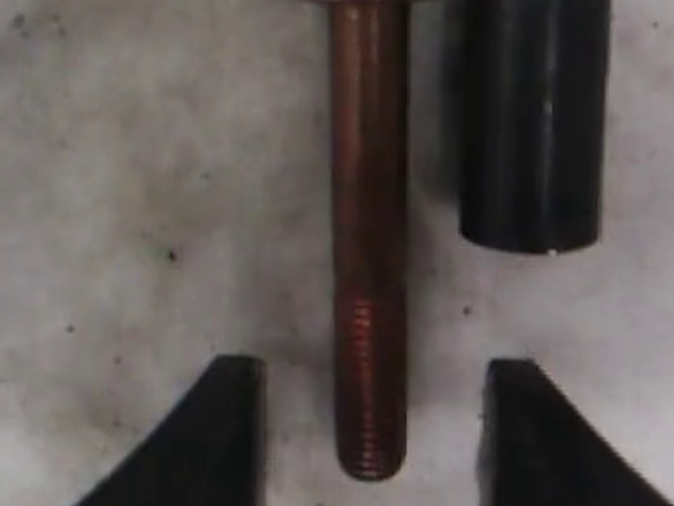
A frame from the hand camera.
Estimate depth: the black sleeve at [537, 111]. [meters]
0.110
Estimate depth: point [377, 239]. [meters]
0.118
Estimate depth: point [455, 102]. [meters]
0.123
Estimate depth: point [159, 10]. [meters]
0.113
Estimate depth: point [138, 199]. [meters]
0.120
Estimate depth: point [298, 262]. [meters]
0.127
Could you work out the distance between point [319, 146] and the black sleeve at [537, 111] in meters?
0.029
Give me the depth of point [319, 146]. [meters]
0.122
